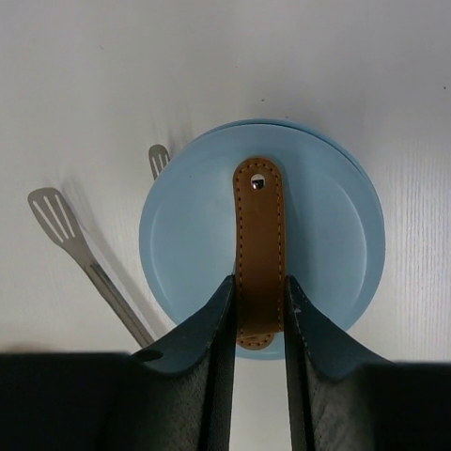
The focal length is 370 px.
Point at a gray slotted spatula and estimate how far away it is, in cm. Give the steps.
Pixel: (54, 213)
Edge pixels: (38, 189), (125, 326)
Size in pixels = √((125 − 38)² + (326 − 189)²) = 162 px
Actual size ≈ 16.3 cm
Distance from the camera = focal length × actual size ÷ size in pixels = 370 × 16.3 ÷ 162 = 37.2 cm
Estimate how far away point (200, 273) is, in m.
0.162
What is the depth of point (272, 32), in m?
0.301
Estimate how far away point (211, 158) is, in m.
0.148
